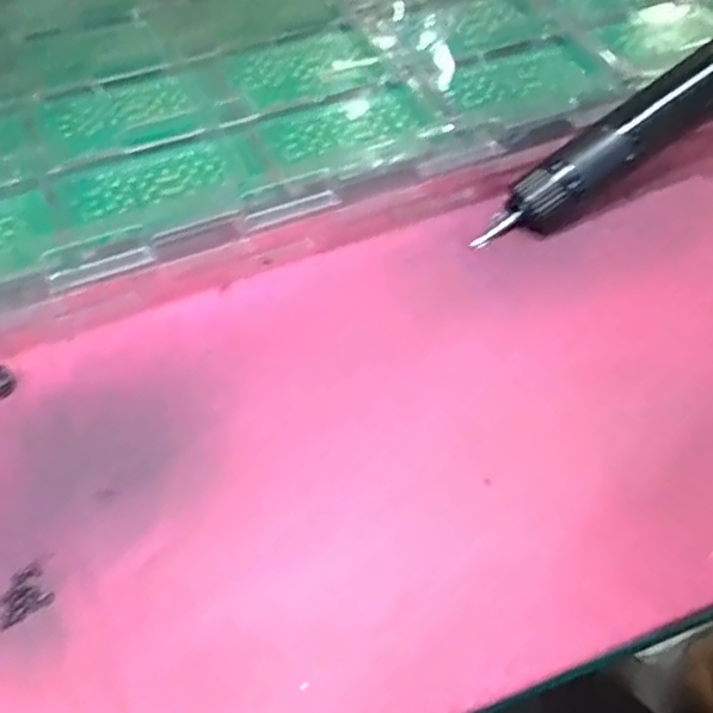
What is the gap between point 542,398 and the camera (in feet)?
1.272

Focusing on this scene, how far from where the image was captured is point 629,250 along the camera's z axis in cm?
43.0

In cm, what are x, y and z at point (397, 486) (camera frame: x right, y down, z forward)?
(1.8, 5.9, 35.4)

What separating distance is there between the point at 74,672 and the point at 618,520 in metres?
0.235

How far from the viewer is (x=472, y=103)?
0.454 meters

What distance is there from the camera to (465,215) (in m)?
0.436

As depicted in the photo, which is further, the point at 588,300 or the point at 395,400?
the point at 588,300

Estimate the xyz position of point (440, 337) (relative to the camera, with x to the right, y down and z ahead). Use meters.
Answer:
(0.043, -0.011, 0.400)

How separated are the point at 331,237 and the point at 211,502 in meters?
0.161

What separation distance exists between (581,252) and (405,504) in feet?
0.595

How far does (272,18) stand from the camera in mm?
491

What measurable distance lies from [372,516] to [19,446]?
6.47 inches

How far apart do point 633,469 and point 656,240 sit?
0.141 meters

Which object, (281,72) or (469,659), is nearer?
(469,659)

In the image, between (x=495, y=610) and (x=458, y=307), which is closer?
(x=495, y=610)

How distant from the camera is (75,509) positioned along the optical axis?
1.088 ft

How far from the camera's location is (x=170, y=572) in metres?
0.320

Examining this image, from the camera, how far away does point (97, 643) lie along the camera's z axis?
304 millimetres

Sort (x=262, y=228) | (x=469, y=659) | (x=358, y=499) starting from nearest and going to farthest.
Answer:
(x=469, y=659), (x=358, y=499), (x=262, y=228)

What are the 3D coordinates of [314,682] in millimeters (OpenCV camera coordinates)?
(-17, 125, 301)

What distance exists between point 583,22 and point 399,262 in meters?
0.227

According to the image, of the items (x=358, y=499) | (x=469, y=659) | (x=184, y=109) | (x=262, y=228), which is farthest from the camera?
(x=184, y=109)

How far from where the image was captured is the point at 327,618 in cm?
31.5
